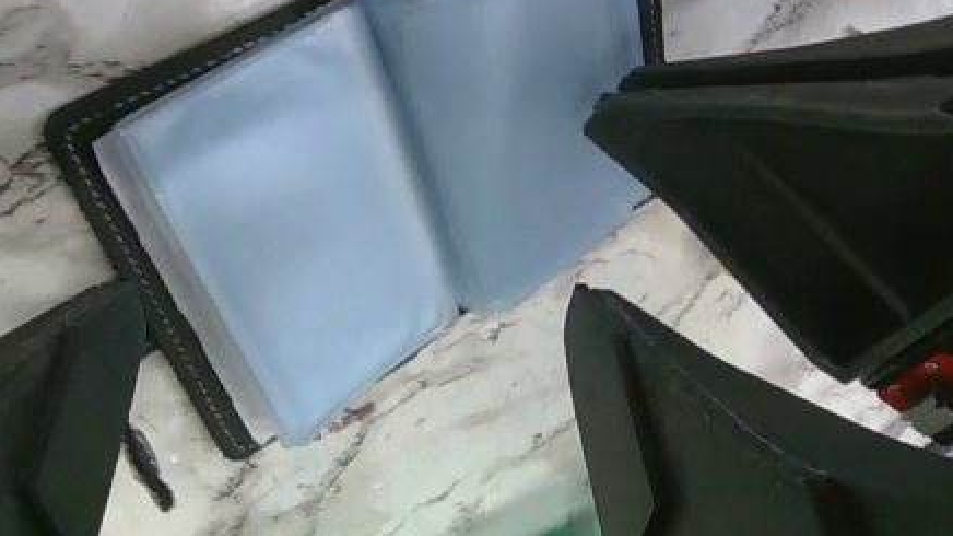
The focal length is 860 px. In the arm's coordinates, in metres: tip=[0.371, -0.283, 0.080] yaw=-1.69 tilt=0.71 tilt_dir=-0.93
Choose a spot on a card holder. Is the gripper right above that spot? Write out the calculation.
Card holder: pixel (219, 167)
Where the gripper would land: (238, 206)
Error right in the picture ≈ -0.003 m
Error up in the picture ≈ 0.009 m
Picture right, in the arm's axes = (cos(yaw), sin(yaw)) = (cos(-1.69), sin(-1.69)) = (-0.119, -0.993)
Picture up, in the arm's axes = (-sin(yaw), cos(yaw)) = (0.993, -0.119)
Move = error right × picture right + error up × picture up = -0.003 × (-0.119, -0.993) + 0.009 × (0.993, -0.119) = (0.009, 0.002) m
Target = tip + move = (0.371, -0.283) + (0.009, 0.002) = (0.380, -0.281) m
Length of the move = √(0.009² + 0.002²) = 0.009 m
Lined up (within 0.02 m)? 0.009 < 0.02, so yes
